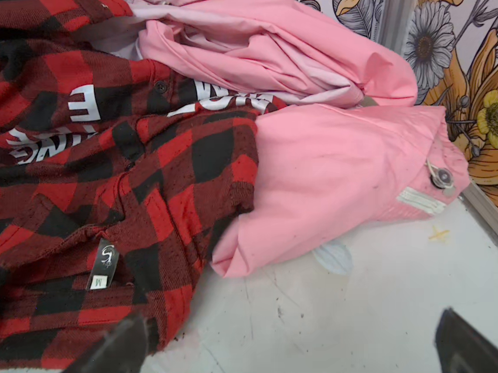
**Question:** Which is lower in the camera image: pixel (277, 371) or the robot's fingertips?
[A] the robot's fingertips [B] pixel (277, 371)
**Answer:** [B] pixel (277, 371)

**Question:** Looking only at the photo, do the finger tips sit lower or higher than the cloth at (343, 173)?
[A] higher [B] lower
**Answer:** [B] lower

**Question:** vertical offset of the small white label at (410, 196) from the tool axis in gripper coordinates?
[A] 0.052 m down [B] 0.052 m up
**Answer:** [A] 0.052 m down

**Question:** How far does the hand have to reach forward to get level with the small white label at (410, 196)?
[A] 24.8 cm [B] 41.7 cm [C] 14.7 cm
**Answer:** [C] 14.7 cm

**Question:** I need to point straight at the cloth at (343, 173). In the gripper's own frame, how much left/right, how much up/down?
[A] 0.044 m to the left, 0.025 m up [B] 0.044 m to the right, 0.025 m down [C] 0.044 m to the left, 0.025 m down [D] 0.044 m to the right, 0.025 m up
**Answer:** [B] 0.044 m to the right, 0.025 m down

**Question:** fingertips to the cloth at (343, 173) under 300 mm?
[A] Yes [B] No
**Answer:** [A] Yes

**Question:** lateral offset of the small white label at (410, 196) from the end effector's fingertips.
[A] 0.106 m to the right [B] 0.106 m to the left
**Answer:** [A] 0.106 m to the right

